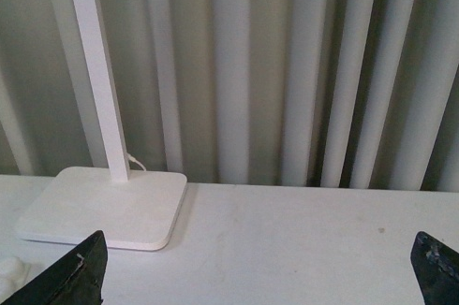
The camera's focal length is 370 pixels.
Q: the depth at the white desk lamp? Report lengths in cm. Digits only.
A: 52.6
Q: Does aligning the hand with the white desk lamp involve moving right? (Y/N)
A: N
